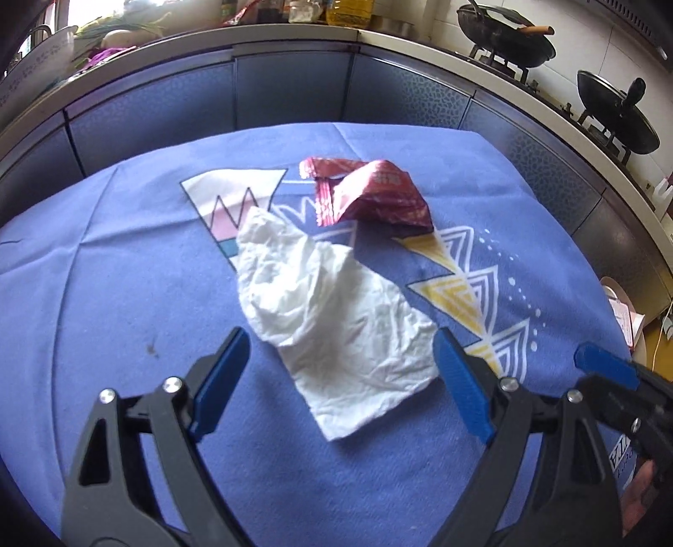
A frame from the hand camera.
1. Estimate the true distance between the blue tablecloth at [125, 274] and the dark red foil wrapper at [378, 197]. Answer in centimetres. No need to be exact.
18 cm
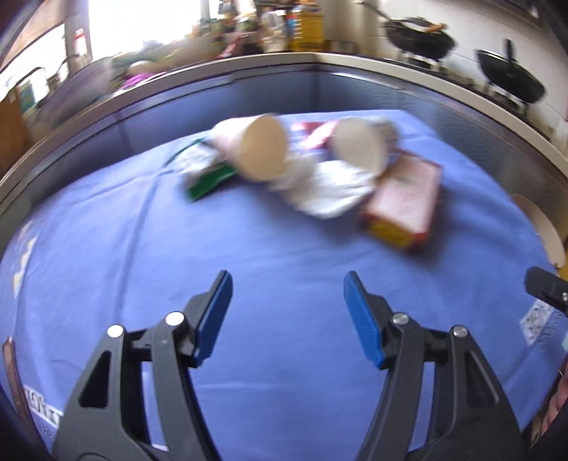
2. Estimate the true distance between the small green packet at [209, 181] and the crumpled white wrapper at [327, 191]. Answer in centimetres. No need to be exact.
13 cm
